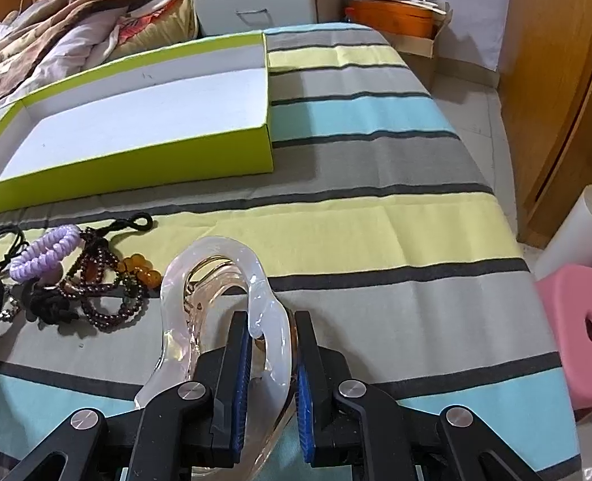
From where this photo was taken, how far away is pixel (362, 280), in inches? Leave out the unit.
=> 6.1
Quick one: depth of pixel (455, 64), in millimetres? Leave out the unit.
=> 1161
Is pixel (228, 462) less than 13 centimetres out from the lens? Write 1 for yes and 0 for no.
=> 1
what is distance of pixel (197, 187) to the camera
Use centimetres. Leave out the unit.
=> 19.8
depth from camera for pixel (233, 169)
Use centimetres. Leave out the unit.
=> 19.7
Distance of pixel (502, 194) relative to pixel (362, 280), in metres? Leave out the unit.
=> 0.879
